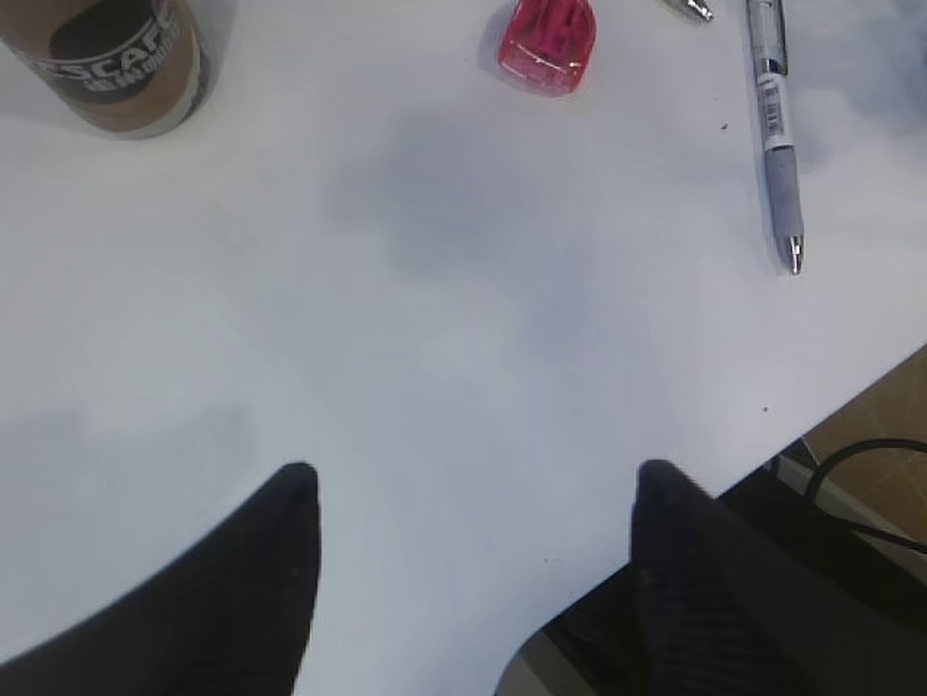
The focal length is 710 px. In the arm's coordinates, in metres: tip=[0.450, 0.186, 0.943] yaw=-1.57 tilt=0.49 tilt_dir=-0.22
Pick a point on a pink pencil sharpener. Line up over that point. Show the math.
Pink pencil sharpener: pixel (548, 42)
Where the gripper would land: (423, 447)
Gap right in the image: about 0.048 m
Gap up in the image: about 0.167 m
Image right, in the arm's axes = (cos(yaw), sin(yaw)) = (cos(-1.57), sin(-1.57)) = (0.001, -1.000)
Image up, in the arm's axes = (-sin(yaw), cos(yaw)) = (1.000, 0.001)
Move = gap right * image right + gap up * image up = 0.048 * (0.001, -1.000) + 0.167 * (1.000, 0.001) = (0.167, -0.048) m
Goal = tip + move = (0.450, 0.186) + (0.167, -0.048) = (0.617, 0.138) m
Length of the move = sqrt(0.167^2 + (-0.048)^2) = 0.174 m
Already lined up (within 0.02 m)? 0.174 >= 0.02, so no
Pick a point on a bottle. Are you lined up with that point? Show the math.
Bottle: pixel (126, 61)
Where the gripper would land: (423, 447)
Gap right in the image: about -0.101 m
Gap up in the image: about 0.127 m
Image right, in the arm's axes = (cos(yaw), sin(yaw)) = (cos(-1.57), sin(-1.57)) = (0.001, -1.000)
Image up, in the arm's axes = (-sin(yaw), cos(yaw)) = (1.000, 0.001)
Move = gap right * image right + gap up * image up = -0.101 * (0.001, -1.000) + 0.127 * (1.000, 0.001) = (0.127, 0.101) m
Goal = tip + move = (0.450, 0.186) + (0.127, 0.101) = (0.577, 0.287) m
Length of the move = sqrt(0.127^2 + 0.101^2) = 0.162 m
Lined up (within 0.02 m)? 0.162 >= 0.02, so no
